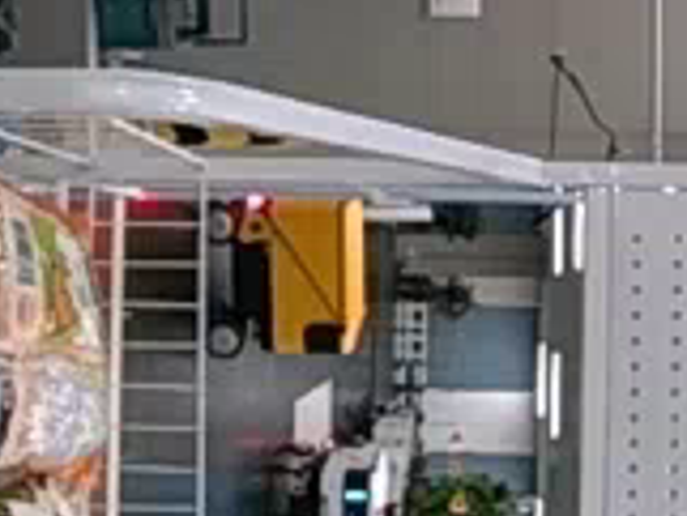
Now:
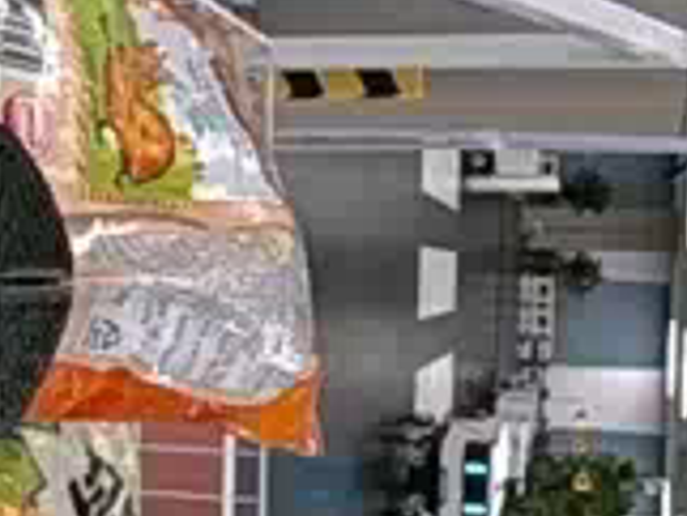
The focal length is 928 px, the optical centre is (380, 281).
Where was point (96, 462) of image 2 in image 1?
out of view
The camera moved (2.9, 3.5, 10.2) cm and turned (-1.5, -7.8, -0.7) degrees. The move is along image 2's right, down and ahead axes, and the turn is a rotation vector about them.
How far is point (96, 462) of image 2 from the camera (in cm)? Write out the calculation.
Same point in image 1: out of view, so can't triangulate
Estimated depth ≈ 45.6 cm
